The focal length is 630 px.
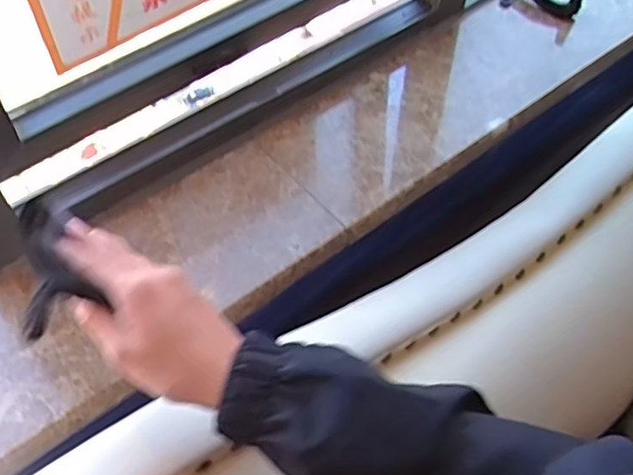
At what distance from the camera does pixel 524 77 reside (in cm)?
76.1

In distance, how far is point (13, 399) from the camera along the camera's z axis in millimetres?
500

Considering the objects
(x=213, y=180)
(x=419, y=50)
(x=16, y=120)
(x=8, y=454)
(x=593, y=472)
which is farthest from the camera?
(x=419, y=50)

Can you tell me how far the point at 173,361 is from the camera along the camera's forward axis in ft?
1.222

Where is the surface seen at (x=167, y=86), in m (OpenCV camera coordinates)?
(-0.158, -0.159, 0.662)

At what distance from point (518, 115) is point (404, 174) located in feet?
0.548

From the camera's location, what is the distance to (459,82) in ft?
2.502

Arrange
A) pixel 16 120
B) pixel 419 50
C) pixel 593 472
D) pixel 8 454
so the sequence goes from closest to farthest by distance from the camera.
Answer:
pixel 593 472
pixel 8 454
pixel 16 120
pixel 419 50

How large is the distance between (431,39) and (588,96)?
29.8cm

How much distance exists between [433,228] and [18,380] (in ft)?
1.752

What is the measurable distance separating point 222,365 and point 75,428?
20.5cm

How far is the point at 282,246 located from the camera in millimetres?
598

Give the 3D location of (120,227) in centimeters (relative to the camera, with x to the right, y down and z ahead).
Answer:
(-19.1, -0.9, 60.6)

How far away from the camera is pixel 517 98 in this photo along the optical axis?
741 millimetres

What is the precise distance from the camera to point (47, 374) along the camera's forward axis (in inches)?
20.23

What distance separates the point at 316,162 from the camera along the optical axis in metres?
0.664

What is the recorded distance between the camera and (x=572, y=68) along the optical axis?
2.526 feet

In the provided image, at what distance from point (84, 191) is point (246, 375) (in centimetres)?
35.3

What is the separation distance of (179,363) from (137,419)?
10.6 centimetres

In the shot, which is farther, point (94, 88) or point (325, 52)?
point (325, 52)

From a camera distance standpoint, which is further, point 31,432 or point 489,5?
point 489,5

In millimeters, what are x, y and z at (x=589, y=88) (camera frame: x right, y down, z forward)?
(393, -215, 934)

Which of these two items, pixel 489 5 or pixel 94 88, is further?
pixel 489 5
